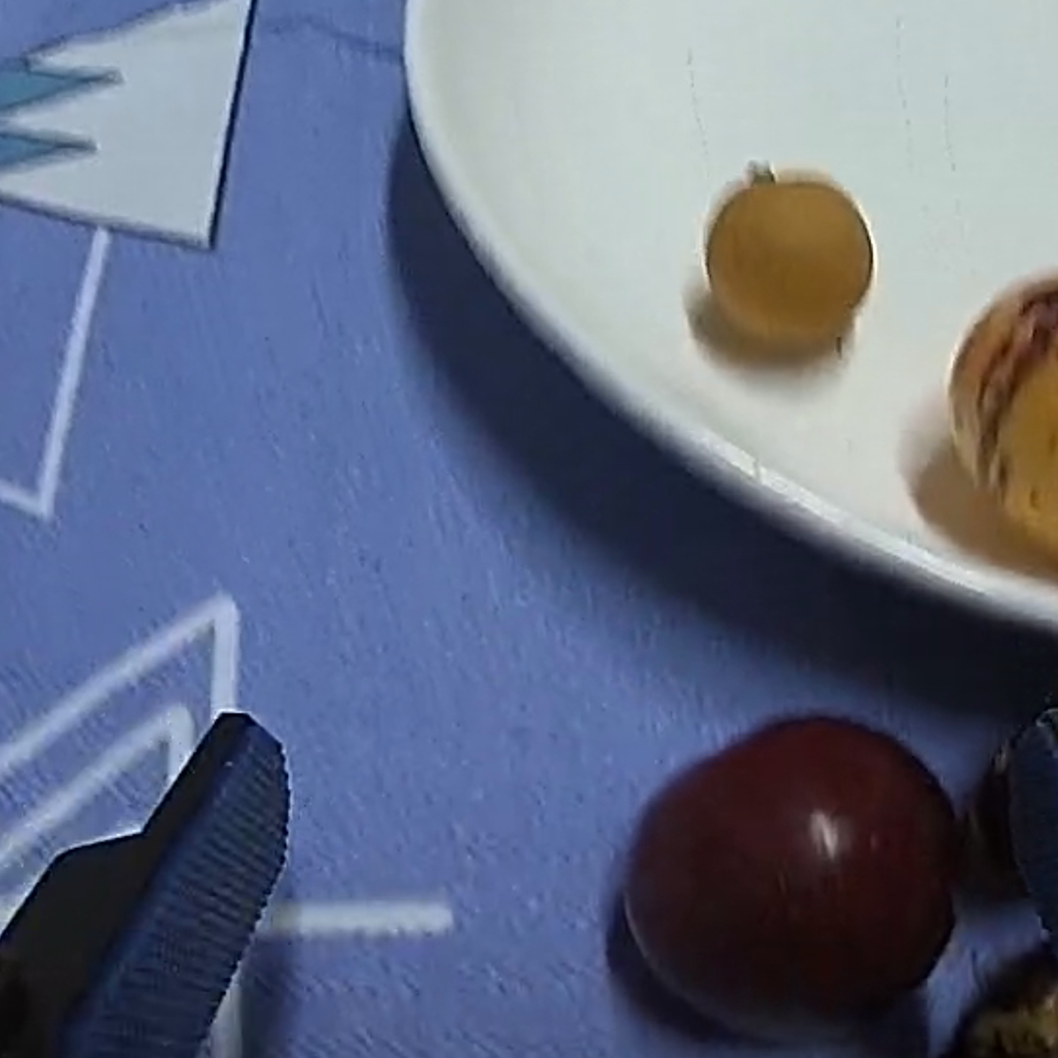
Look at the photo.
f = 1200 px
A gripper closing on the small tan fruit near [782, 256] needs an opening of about 2.6 cm.
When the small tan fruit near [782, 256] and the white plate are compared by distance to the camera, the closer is the small tan fruit.
